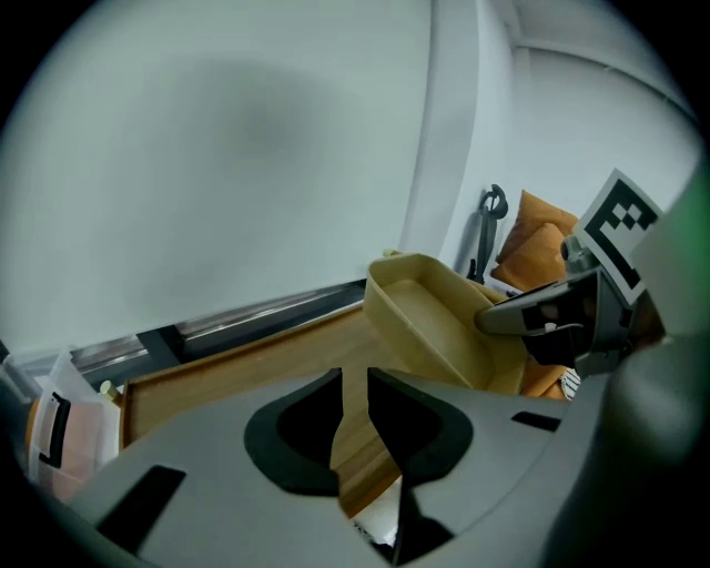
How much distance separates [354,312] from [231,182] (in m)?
0.396

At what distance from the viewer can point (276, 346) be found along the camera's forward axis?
29.0 cm

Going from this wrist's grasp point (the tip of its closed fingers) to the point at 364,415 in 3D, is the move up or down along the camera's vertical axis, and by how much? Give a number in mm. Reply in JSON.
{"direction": "down", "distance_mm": 140}

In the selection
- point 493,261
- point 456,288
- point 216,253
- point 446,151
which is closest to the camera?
point 456,288

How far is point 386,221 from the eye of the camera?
571 mm

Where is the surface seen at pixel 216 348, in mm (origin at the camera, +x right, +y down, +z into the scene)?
(-487, 219, 478)

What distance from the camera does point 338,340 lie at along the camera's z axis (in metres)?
0.333

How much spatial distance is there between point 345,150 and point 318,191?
0.132 metres

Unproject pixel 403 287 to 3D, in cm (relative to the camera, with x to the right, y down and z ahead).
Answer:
(6.2, 0.1, 20.6)

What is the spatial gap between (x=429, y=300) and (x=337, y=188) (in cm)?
37.2

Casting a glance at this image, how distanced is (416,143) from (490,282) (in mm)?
678

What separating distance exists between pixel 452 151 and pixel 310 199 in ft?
1.716

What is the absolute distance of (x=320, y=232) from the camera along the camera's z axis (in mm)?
438

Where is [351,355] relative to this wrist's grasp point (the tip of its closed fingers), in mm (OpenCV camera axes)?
(-14, 78, 198)

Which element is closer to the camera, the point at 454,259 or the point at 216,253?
the point at 216,253

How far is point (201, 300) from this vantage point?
1.029 ft

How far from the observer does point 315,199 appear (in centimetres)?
38.5

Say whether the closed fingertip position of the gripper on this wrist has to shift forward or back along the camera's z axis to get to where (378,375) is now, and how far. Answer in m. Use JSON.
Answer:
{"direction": "back", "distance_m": 0.020}

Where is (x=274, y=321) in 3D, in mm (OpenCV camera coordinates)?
(-323, 138, 638)

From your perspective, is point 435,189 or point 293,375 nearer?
point 293,375

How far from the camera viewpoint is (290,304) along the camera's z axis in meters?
0.725

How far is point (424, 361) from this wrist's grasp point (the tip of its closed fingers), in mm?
48

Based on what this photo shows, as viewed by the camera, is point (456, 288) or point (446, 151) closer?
point (456, 288)

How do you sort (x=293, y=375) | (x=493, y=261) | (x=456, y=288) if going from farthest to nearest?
(x=493, y=261) → (x=293, y=375) → (x=456, y=288)

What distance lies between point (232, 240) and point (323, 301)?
0.529m

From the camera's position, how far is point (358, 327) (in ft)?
1.223

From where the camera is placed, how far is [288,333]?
12.49 inches
